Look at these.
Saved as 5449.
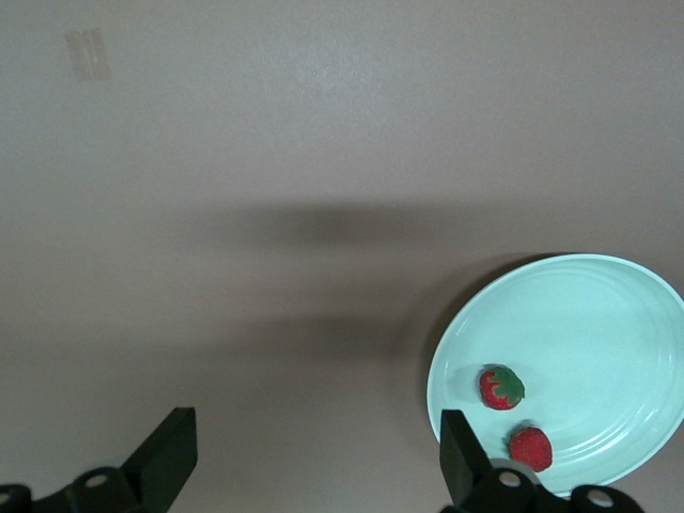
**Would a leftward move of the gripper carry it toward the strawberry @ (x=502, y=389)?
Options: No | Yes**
No

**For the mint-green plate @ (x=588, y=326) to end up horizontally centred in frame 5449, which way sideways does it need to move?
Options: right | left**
left

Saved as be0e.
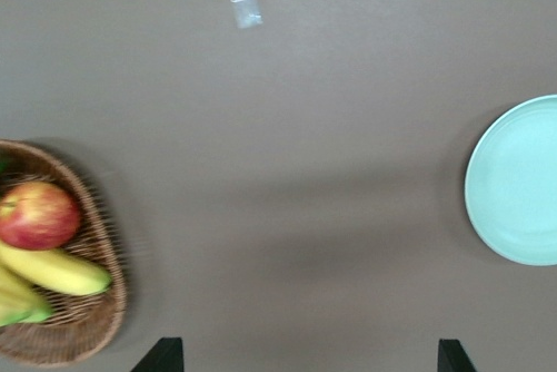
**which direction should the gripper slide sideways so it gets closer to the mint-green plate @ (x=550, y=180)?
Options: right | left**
right

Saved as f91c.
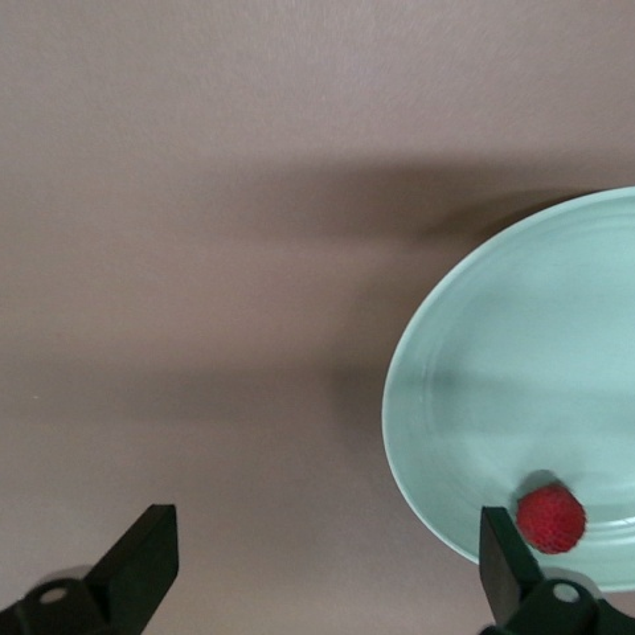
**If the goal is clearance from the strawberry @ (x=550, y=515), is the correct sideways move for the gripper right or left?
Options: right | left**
left

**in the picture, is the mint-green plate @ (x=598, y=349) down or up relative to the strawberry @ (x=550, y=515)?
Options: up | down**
up

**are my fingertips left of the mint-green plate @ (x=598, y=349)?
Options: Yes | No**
Yes

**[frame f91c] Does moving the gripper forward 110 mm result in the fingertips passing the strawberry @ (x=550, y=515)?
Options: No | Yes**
Yes

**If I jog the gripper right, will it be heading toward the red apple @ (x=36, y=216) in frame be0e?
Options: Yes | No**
No

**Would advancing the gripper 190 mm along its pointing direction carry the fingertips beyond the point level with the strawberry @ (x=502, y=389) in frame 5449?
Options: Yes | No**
Yes

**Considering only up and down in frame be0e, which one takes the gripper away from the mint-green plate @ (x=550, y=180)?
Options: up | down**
down

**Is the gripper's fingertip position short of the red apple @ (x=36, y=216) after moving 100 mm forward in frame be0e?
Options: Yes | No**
Yes

